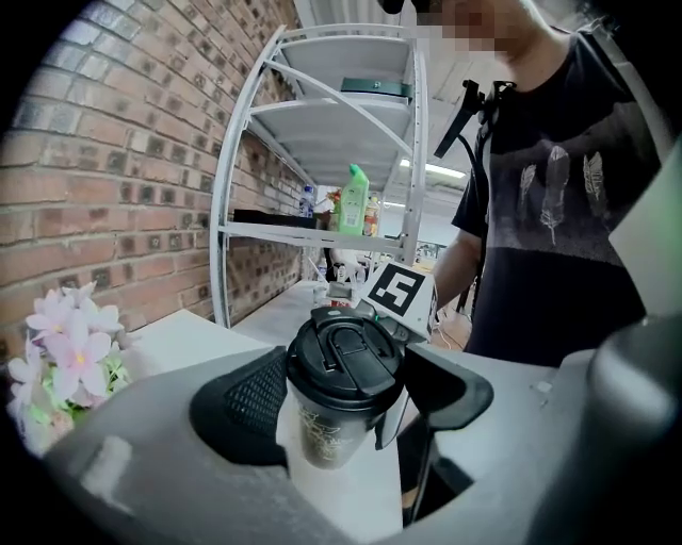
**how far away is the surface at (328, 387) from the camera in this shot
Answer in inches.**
2.9 inches

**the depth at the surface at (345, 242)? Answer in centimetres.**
39.2 centimetres

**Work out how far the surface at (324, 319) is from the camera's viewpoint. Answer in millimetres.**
113 millimetres

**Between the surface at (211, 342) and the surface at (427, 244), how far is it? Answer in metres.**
4.439 metres

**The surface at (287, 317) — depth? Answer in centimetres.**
72.6 centimetres

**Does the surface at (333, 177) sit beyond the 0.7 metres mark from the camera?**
yep

